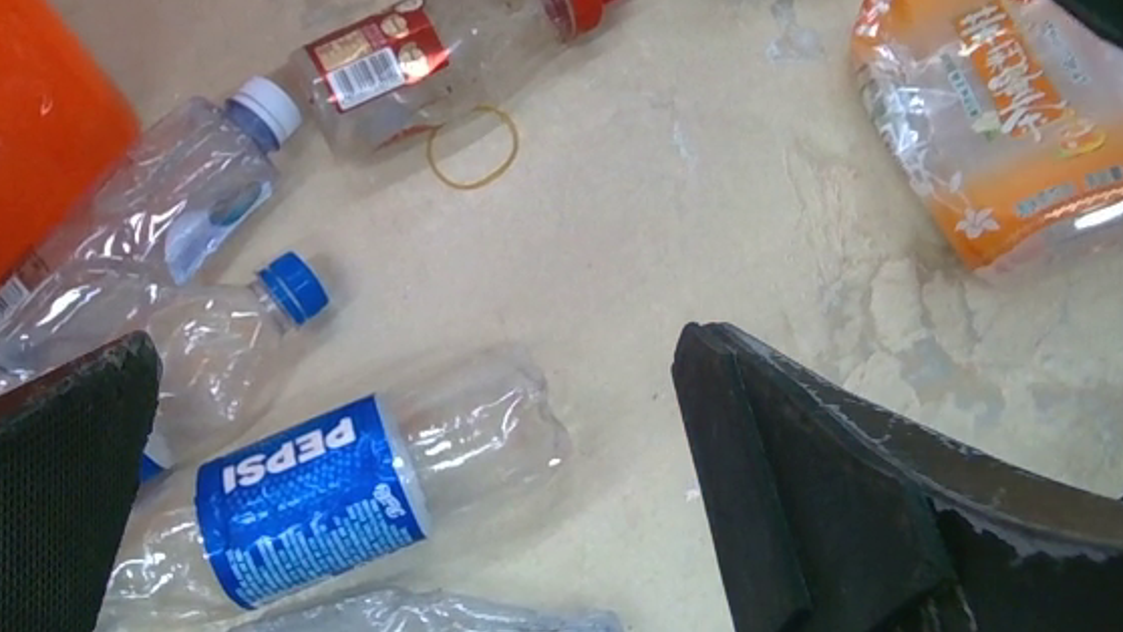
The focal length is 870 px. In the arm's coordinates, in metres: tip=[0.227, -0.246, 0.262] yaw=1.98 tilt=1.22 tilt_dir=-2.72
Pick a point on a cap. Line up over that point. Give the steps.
Cap: at (290, 280)
Going straight down, the gripper lands at: (474, 455)
Gap right in the picture: about -0.081 m
Gap up in the picture: about 0.073 m
Picture right, in the arm's axes = (cos(yaw), sin(yaw)) = (cos(1.98), sin(1.98)) = (-0.398, 0.917)
Picture up, in the arm's axes = (-sin(yaw), cos(yaw)) = (-0.917, -0.398)
Move = gap right * picture right + gap up * picture up = -0.081 * (-0.398, 0.917) + 0.073 * (-0.917, -0.398) = (-0.035, -0.103) m
Target = tip + move = (0.227, -0.246) + (-0.035, -0.103) = (0.192, -0.349) m
Distance to move = sqrt((-0.035)^2 + (-0.103)^2) = 0.109 m
Already lined up (within 0.02 m)? 0.109 >= 0.02, so no
